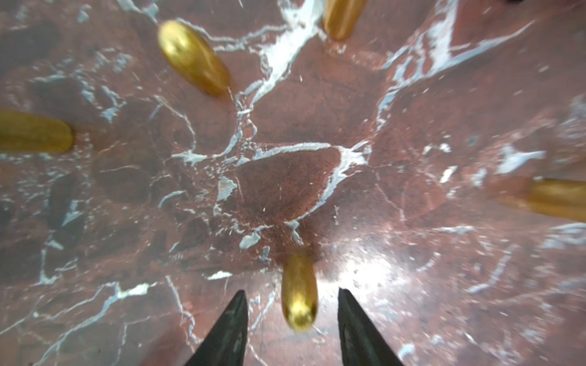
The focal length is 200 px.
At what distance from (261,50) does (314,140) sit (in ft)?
0.177

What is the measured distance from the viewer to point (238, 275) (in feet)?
0.405

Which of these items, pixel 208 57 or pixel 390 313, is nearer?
pixel 208 57

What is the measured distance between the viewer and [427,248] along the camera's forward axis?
0.120 m

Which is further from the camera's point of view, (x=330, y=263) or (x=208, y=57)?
(x=330, y=263)

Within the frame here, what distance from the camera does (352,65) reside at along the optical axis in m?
0.111

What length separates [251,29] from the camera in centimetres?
11.0

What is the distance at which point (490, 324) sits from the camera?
0.407 feet

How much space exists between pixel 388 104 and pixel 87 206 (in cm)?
18.2

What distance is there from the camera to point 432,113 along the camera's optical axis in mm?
113

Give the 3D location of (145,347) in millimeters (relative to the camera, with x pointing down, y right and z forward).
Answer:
(97, -92, 129)

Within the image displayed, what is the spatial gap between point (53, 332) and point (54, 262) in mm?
44

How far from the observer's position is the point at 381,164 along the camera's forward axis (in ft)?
0.380

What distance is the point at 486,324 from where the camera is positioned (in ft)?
0.408

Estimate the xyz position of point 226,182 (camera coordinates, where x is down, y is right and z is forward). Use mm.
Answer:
(0, -38, 118)

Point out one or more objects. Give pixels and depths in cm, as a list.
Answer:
- rounded gold cap (299, 294): 9.1 cm

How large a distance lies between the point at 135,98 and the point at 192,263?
3.71 inches
